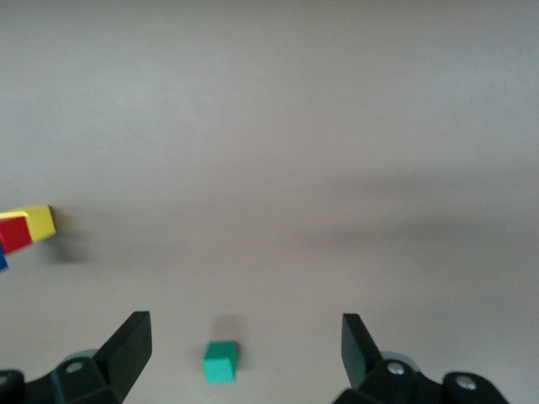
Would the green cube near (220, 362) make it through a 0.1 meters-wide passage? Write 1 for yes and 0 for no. 1
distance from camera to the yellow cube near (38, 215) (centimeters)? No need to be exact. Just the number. 53
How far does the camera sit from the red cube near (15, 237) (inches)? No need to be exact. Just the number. 19
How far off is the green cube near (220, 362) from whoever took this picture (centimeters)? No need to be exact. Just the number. 55
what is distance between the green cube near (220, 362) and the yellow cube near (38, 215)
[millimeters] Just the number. 388
